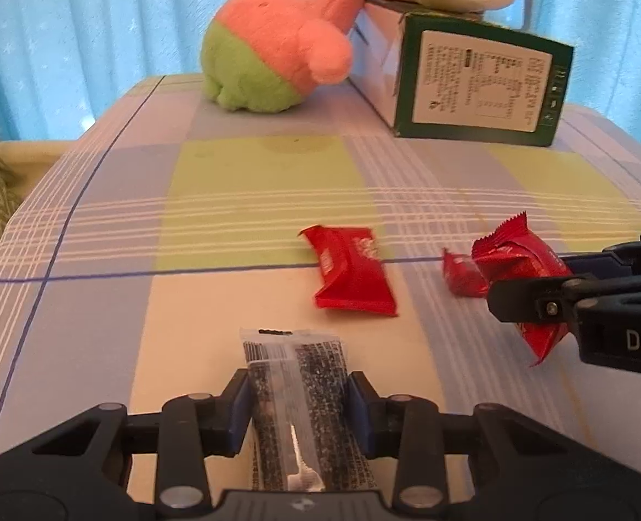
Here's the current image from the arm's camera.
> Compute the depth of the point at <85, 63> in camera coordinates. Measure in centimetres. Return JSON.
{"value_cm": 75.3}
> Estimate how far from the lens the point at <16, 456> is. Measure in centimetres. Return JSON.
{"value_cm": 5.6}
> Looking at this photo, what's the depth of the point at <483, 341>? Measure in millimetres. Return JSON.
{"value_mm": 205}
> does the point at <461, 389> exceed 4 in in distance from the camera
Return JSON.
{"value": true}
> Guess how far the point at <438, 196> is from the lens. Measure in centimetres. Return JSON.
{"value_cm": 30.3}
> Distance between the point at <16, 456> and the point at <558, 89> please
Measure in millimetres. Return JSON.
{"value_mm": 494}
